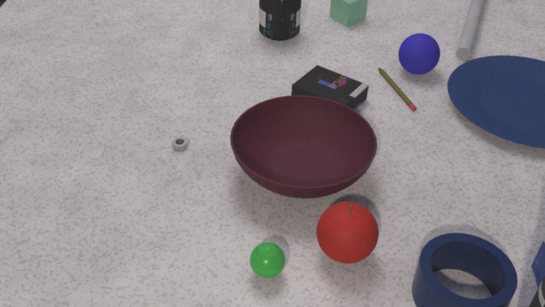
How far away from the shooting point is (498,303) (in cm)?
59.4

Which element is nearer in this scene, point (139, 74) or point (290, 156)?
point (290, 156)

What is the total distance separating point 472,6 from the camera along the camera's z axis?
3.725 ft

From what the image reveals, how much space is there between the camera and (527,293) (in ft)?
2.175

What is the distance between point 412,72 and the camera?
97.4cm

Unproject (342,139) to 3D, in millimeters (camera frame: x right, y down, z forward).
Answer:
(96, -20, 830)

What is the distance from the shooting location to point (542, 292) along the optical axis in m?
0.543

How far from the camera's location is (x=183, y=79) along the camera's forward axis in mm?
968

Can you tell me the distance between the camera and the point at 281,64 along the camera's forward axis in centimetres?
100.8

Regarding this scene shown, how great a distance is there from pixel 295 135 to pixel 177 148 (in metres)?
0.165

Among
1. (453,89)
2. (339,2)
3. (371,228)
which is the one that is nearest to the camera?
(371,228)

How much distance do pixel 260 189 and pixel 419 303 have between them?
0.815 ft

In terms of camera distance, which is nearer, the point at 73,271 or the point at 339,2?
the point at 73,271

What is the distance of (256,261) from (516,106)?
51.8 cm

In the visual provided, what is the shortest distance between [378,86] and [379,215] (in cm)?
28.7

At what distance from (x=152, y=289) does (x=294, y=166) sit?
0.844 ft

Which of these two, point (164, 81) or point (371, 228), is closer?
point (371, 228)

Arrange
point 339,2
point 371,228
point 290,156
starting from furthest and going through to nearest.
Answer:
point 339,2
point 290,156
point 371,228

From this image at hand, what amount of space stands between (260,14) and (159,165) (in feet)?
1.257

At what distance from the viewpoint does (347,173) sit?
78.7 cm

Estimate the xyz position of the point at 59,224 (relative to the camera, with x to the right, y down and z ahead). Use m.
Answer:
(-0.257, 0.086, 0.725)

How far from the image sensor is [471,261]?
67.0cm

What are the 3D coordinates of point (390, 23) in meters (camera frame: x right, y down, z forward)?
(0.222, -0.244, 1.126)
